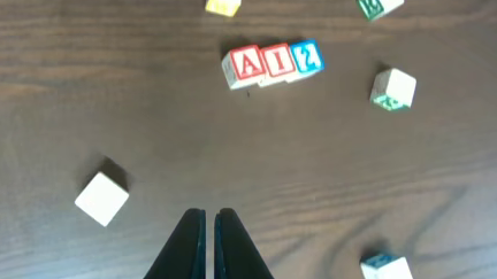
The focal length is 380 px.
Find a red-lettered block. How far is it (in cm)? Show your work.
Location: (244, 68)
Endpoints: (237, 48), (249, 84)
Apparent size = sqrt((249 - 237)**2 + (84 - 48)**2) = 38 px
Real size ~ 3.5 cm
Distance from the camera = focal length * real size / apparent size = 380 * 3.5 / 38 = 35.0 cm
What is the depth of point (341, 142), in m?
0.38
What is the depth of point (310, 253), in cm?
34.6
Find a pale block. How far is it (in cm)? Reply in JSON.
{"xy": [387, 274], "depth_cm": 32.6}
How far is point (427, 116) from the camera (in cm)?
41.1
